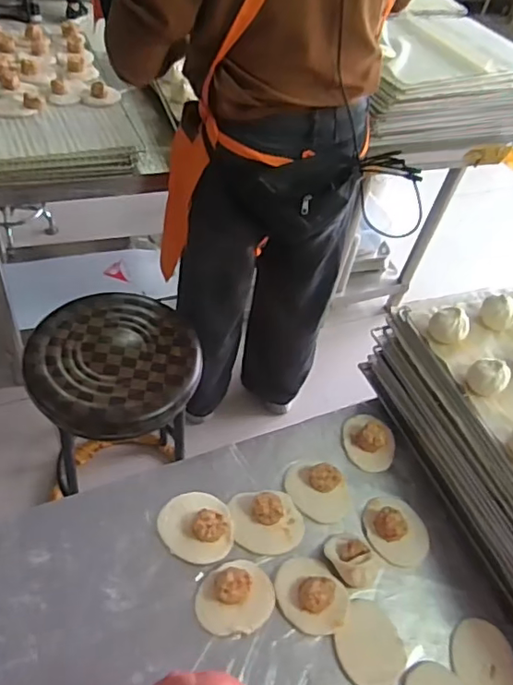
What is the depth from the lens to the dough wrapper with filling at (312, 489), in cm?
74.4
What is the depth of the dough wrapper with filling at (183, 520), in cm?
68.4
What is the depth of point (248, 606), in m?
0.627
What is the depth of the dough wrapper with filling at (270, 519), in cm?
70.2
